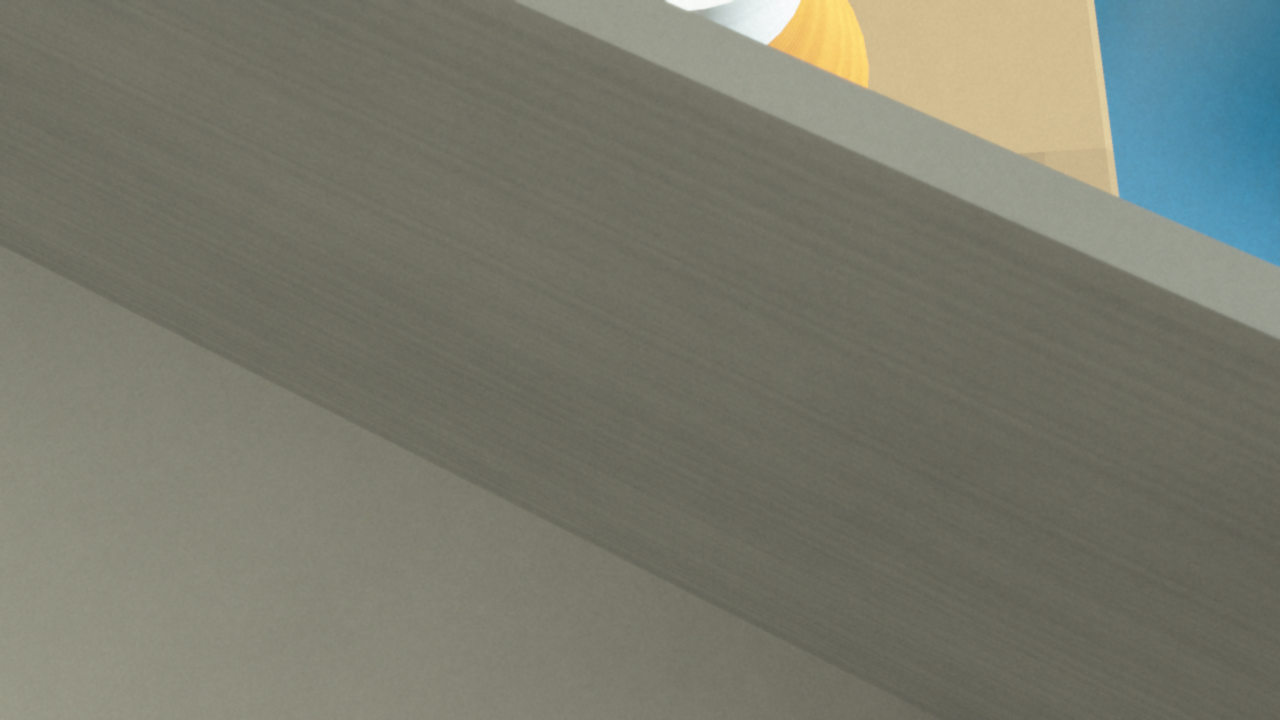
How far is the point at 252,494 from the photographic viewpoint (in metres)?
0.263

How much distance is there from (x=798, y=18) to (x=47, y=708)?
168 millimetres

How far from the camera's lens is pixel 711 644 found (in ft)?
0.830

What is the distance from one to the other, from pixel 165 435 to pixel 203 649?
38mm

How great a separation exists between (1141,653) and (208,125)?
0.368ft

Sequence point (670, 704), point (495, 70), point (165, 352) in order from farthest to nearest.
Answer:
1. point (165, 352)
2. point (670, 704)
3. point (495, 70)

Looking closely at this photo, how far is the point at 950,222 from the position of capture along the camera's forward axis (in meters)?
0.099

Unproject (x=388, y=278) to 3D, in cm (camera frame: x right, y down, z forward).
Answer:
(-2.9, -0.9, 17.5)

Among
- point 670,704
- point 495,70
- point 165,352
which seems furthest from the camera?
point 165,352

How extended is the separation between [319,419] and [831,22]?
4.94 inches

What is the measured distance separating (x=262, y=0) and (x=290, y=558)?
0.504 feet

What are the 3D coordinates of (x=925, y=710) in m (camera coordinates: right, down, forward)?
(0.046, 0.057, 0.247)

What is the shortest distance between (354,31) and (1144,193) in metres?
0.925

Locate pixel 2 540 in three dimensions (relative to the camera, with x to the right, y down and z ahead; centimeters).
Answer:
(-10.8, 3.1, 26.1)

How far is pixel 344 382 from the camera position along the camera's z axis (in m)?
0.239

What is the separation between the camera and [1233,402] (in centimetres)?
10.2

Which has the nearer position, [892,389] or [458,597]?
[892,389]

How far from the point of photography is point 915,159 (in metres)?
0.097

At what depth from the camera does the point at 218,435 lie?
0.266m

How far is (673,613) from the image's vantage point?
255 millimetres

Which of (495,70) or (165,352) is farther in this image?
(165,352)

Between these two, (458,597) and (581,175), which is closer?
(581,175)

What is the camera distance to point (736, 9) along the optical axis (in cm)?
15.7
